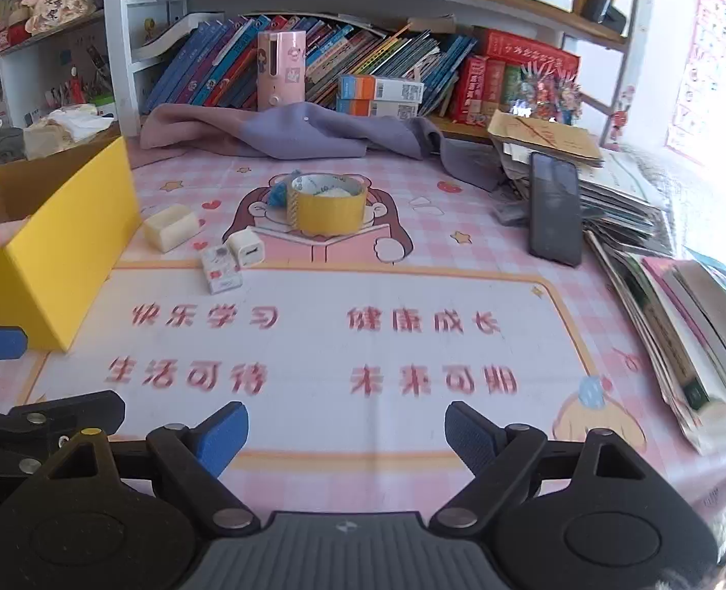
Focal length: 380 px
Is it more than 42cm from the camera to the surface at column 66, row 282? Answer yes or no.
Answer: No.
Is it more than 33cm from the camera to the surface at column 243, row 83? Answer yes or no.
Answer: Yes.
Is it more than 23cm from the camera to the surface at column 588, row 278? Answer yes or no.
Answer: Yes.
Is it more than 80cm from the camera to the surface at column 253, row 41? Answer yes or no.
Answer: No.
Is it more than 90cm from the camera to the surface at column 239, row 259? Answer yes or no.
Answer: No.
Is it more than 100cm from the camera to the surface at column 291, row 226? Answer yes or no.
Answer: No.
